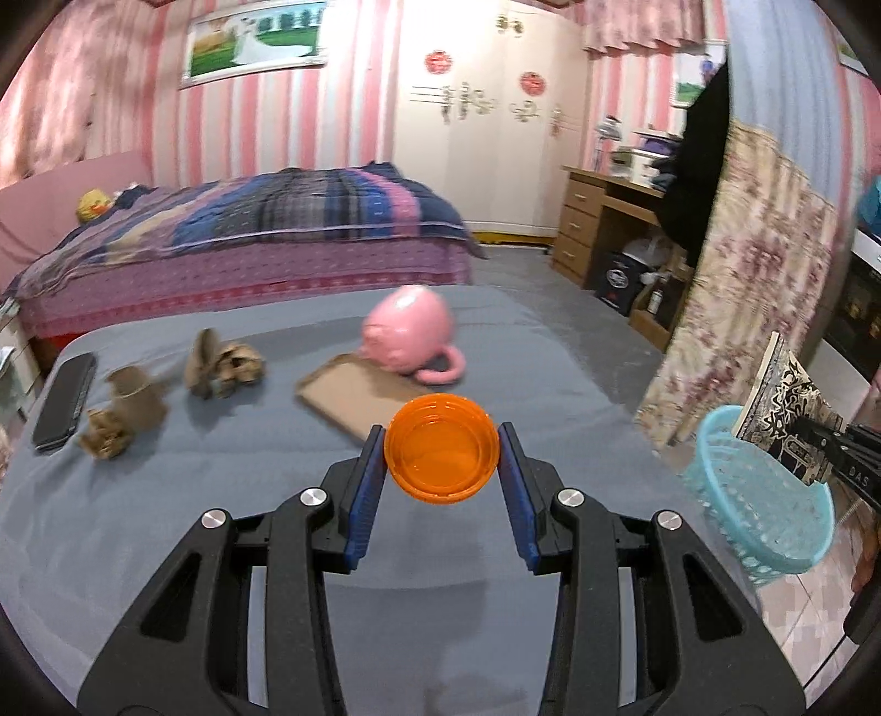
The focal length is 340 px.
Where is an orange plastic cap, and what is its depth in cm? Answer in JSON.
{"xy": [442, 449], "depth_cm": 11.9}
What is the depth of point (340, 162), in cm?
248.3
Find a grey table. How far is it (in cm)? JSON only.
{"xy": [221, 496], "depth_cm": 19.7}
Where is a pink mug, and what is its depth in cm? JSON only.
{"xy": [411, 336], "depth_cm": 30.9}
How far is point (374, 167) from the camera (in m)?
2.251
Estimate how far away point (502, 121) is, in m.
2.093
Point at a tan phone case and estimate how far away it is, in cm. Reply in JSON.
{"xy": [358, 394], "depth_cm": 30.4}
